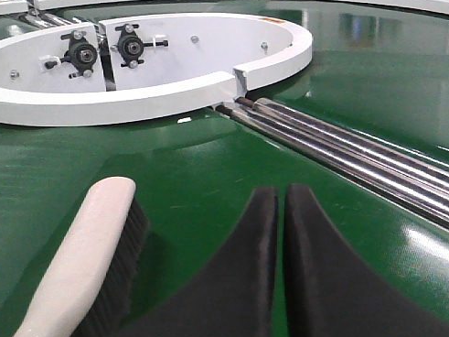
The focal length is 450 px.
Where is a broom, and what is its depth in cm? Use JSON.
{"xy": [80, 259], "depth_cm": 27.8}
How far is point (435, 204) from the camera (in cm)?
42.2
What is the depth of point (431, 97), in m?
0.688
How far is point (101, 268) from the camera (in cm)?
27.6
